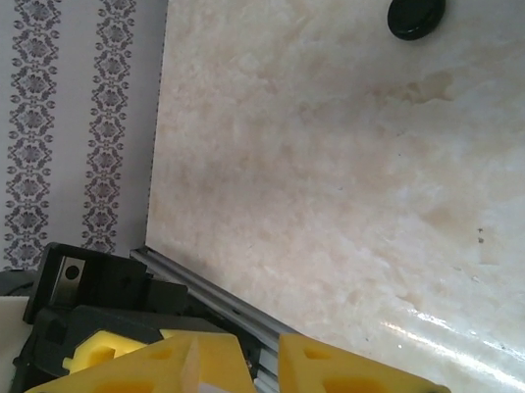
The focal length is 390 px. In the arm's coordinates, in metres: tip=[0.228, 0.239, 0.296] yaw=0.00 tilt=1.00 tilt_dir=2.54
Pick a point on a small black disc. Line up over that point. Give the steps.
Small black disc: at (416, 9)
Going straight down, the gripper lands: right of the picture
Offset right in the picture ≈ -0.081 m
Offset up in the picture ≈ 0.217 m
Picture right, in the arm's axes = (cos(yaw), sin(yaw)) = (cos(0.00), sin(0.00)) = (1.000, 0.000)
Picture up, in the arm's axes = (-sin(yaw), cos(yaw)) = (0.000, 1.000)
Move = offset right · picture right + offset up · picture up = -0.081 · (1.000, 0.000) + 0.217 · (0.000, 1.000) = (-0.081, 0.217) m
Goal = tip + move = (0.228, 0.239) + (-0.081, 0.217) = (0.147, 0.456) m
Distance to move = √((-0.081)² + 0.217²) = 0.232 m
Lined up before moving (within 0.02 m)? 0.232 ≥ 0.02, so no
